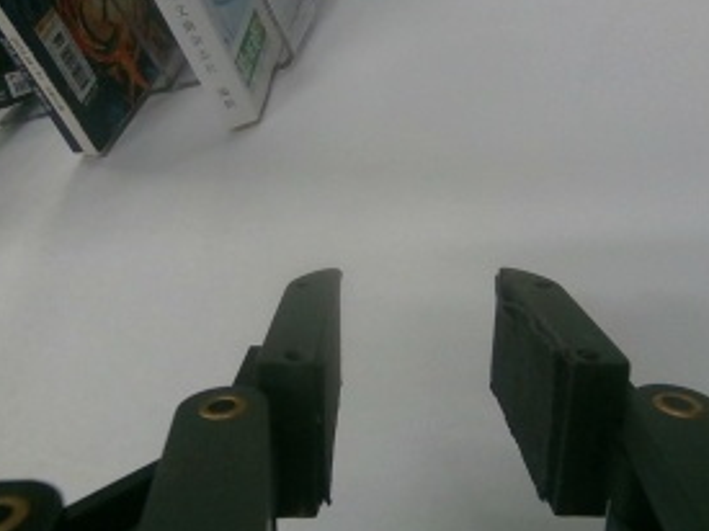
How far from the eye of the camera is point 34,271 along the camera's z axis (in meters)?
0.254

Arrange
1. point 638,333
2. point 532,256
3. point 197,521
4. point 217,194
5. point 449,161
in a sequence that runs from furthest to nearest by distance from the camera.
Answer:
1. point 217,194
2. point 449,161
3. point 532,256
4. point 638,333
5. point 197,521

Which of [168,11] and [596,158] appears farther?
[168,11]

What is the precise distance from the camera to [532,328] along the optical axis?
0.081 m

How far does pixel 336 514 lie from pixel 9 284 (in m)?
0.197

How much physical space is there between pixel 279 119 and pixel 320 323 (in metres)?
0.194

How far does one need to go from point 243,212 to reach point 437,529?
143mm

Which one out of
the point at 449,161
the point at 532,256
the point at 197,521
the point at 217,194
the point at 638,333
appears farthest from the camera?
the point at 217,194

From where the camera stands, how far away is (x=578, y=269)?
0.159 metres

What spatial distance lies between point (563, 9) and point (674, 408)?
0.213 meters

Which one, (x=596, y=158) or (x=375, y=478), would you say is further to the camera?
(x=596, y=158)

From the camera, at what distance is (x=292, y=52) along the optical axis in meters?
0.287

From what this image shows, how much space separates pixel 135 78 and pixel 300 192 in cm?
15.5

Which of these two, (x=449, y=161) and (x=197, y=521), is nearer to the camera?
(x=197, y=521)

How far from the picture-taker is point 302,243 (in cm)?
20.5

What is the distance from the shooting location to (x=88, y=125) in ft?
0.945

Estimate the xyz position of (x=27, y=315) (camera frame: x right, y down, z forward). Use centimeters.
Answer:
(-13.6, 2.1, 23.5)

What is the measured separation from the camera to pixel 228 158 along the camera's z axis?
0.840 ft

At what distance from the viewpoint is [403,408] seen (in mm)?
152

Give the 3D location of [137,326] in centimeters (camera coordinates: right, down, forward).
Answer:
(-8.0, 2.2, 20.7)

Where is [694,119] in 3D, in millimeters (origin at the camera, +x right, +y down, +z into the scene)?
(109, -47, 177)

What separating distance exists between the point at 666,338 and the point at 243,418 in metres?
0.116

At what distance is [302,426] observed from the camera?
74 millimetres
